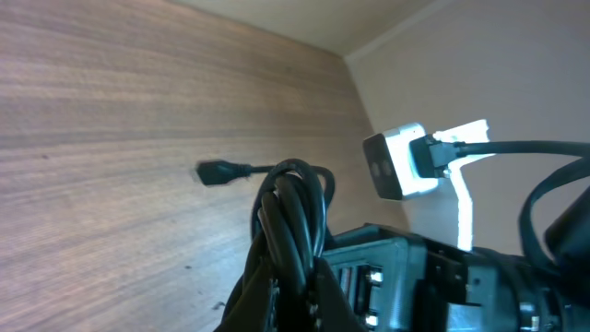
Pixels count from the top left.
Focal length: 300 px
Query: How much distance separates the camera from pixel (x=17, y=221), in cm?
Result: Depth: 25.7 cm.
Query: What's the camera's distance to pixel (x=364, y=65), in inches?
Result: Looks like 35.5 in.
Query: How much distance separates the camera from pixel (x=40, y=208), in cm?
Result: 27.1 cm from the camera.
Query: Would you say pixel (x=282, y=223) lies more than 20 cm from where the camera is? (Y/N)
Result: N
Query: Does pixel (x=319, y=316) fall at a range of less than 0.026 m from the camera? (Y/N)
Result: N
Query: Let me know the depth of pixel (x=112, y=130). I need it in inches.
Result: Approximately 13.5 in.
